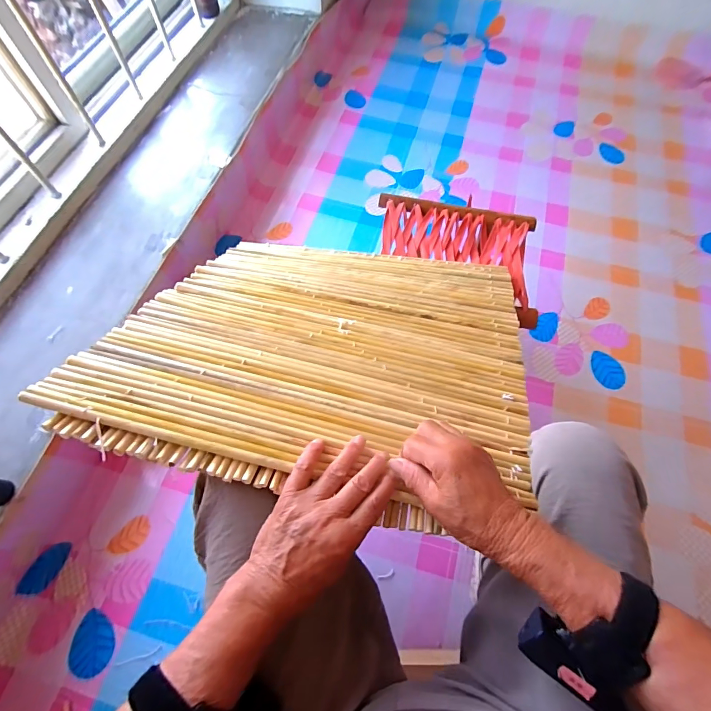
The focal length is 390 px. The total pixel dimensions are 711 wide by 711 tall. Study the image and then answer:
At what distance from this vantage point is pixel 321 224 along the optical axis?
0.97 metres

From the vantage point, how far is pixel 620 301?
2.939 ft

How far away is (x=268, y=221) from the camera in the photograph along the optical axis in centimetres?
98.5

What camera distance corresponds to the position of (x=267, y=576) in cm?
30.7

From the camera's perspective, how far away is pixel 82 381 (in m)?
0.36

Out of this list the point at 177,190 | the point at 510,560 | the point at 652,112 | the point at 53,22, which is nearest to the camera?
the point at 510,560

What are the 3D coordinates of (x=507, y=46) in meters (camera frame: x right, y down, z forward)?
(0.493, -1.001, 1.223)

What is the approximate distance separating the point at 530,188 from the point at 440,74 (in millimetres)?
494

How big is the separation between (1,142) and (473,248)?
2.697 ft

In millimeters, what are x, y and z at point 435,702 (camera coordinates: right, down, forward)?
(67, 289, 331)

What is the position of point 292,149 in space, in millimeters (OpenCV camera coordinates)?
(-172, -571, 1073)

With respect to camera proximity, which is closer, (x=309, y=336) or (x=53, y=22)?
(x=309, y=336)

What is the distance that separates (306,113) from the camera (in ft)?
3.63

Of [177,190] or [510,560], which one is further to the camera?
[177,190]

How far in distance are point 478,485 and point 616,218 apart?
96.1 centimetres

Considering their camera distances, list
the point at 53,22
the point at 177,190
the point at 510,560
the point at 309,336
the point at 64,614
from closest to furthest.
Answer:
1. the point at 510,560
2. the point at 309,336
3. the point at 64,614
4. the point at 177,190
5. the point at 53,22

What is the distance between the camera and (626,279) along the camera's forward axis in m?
0.89

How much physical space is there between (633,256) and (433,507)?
95.1 cm

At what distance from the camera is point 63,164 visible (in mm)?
776

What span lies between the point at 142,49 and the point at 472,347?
0.96 m

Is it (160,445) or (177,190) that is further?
(177,190)

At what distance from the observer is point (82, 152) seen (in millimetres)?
798

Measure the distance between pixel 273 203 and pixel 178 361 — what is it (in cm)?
73.2
